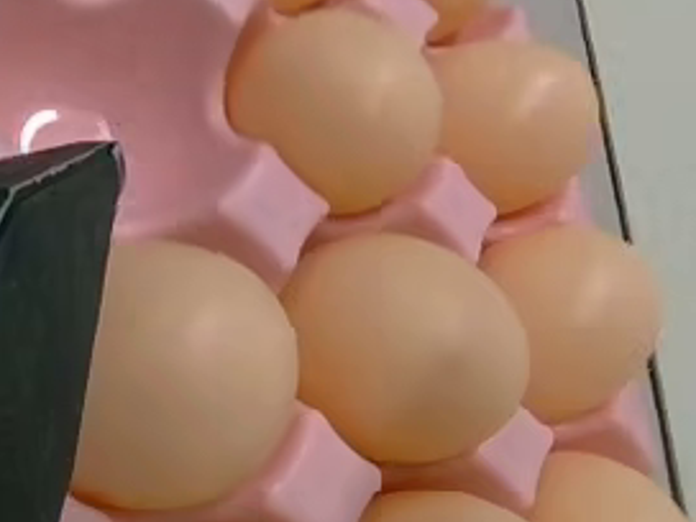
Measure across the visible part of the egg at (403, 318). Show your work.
Physical size ≈ 3.9 cm
Endpoints: (387, 233), (431, 462)
Size in the image = sqrt((431 - 387)^2 + (462 - 233)^2) = 233 px
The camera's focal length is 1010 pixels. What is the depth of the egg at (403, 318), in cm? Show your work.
Distance = focal length * physical size / size in the image = 1010 * 3.9 / 233 = 16.9 cm
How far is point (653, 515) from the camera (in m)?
0.19
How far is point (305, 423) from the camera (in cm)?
15.7
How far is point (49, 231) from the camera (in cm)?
8.0
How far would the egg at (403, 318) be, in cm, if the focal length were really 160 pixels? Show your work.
Distance = focal length * physical size / size in the image = 160 * 3.9 / 233 = 2.7 cm
